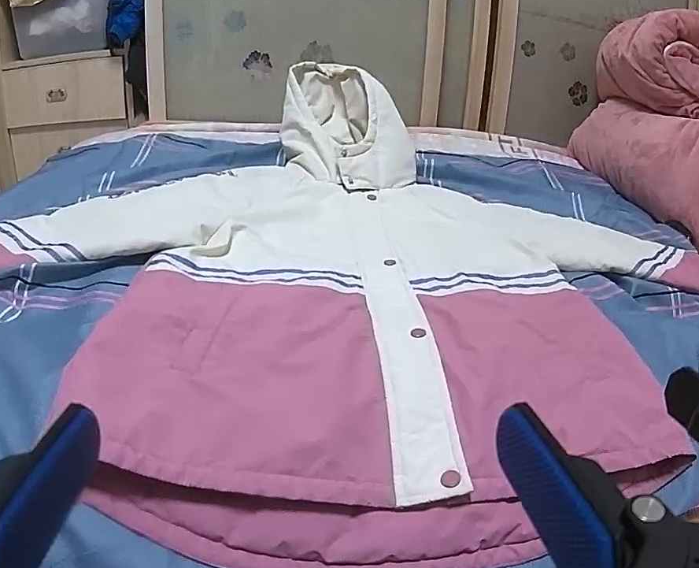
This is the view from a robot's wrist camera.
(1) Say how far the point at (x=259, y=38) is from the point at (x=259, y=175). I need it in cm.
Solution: 65.9 centimeters.
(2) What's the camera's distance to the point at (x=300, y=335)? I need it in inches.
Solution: 16.9 inches.
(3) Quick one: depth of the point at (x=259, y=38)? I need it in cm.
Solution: 117.0 centimeters.
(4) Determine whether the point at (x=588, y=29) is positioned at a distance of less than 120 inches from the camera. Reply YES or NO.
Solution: YES.
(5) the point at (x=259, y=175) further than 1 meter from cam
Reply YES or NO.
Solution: NO.
